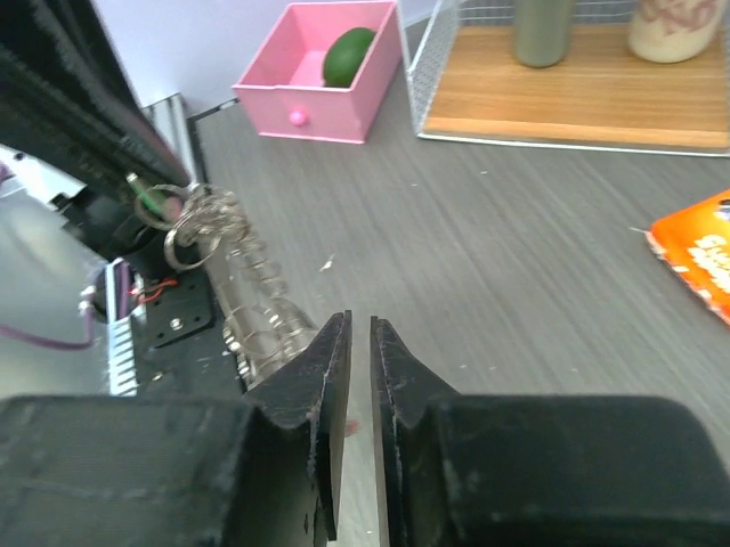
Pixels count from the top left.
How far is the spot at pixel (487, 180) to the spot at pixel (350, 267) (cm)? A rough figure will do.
17 cm.
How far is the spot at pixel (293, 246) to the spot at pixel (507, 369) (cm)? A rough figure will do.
24 cm.
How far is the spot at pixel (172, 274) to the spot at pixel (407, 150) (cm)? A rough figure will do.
29 cm.
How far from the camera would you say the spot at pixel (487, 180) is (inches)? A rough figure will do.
18 in.
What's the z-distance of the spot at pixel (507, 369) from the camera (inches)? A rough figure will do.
14 in.
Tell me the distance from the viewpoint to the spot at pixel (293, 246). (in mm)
471 mm.
